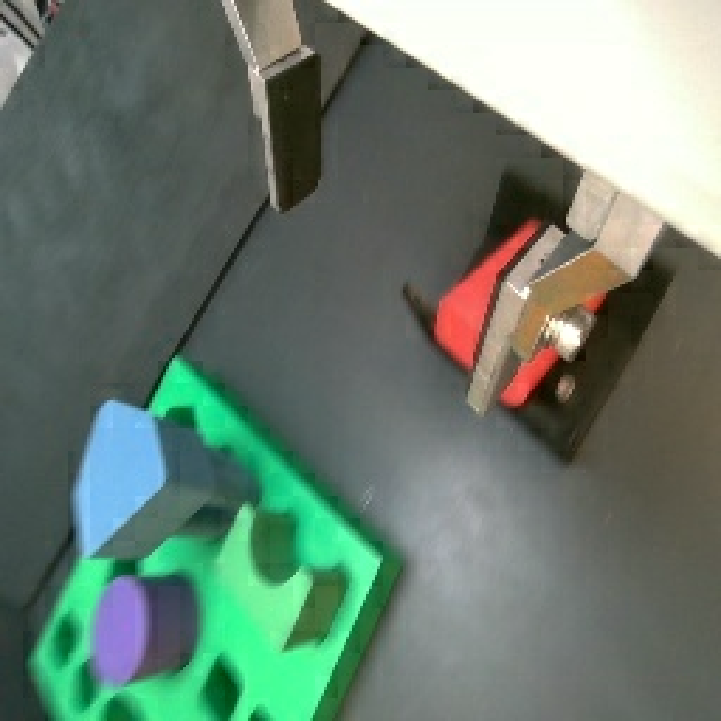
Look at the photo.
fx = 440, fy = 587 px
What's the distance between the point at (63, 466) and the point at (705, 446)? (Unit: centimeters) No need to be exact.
They're about 54 cm apart.
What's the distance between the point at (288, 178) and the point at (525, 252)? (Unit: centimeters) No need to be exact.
They're about 9 cm apart.
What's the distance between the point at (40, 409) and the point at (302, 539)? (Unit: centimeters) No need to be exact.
They're about 30 cm apart.
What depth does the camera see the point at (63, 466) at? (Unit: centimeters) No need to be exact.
The point at (63, 466) sits about 44 cm away.
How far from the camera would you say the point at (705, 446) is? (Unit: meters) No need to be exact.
That's 0.26 m.
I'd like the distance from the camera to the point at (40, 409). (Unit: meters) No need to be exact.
About 0.43 m.
